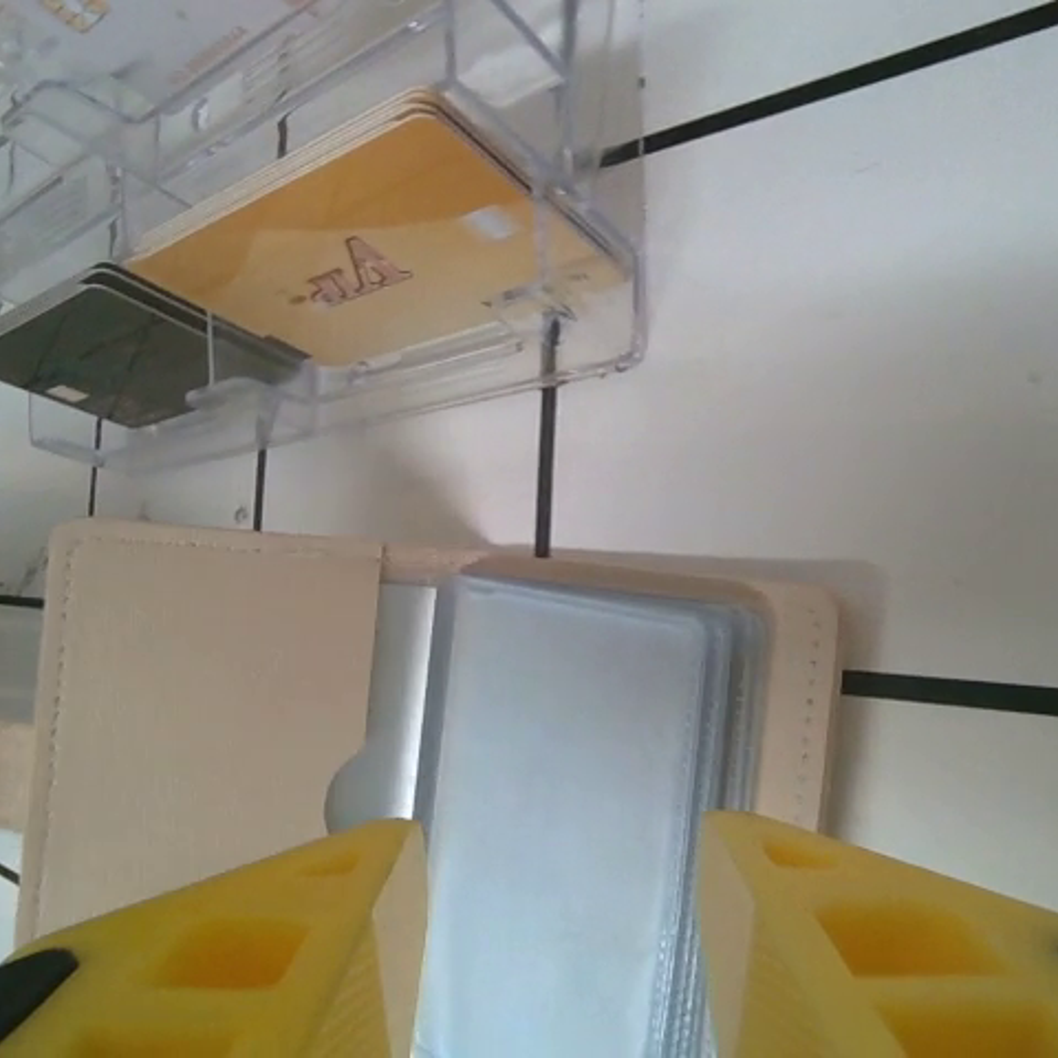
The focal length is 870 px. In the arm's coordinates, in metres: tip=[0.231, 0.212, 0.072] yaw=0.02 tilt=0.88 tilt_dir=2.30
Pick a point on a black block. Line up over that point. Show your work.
Black block: at (113, 353)
Going straight down, the gripper lands at: (782, 798)
Error right in the image ~ -0.158 m
Error up in the image ~ 0.103 m
Image right, in the arm's axes = (cos(yaw), sin(yaw)) = (cos(0.02), sin(0.02)) = (1.000, 0.020)
Image up, in the arm's axes = (-sin(yaw), cos(yaw)) = (-0.020, 1.000)
Move = error right * image right + error up * image up = -0.158 * (1.000, 0.020) + 0.103 * (-0.020, 1.000) = (-0.160, 0.100) m
Target = tip + move = (0.231, 0.212) + (-0.160, 0.100) = (0.071, 0.312) m
Distance to move = sqrt((-0.160)**2 + 0.100**2) = 0.189 m
Lined up already (within 0.02 m)? 0.189 >= 0.02, so no
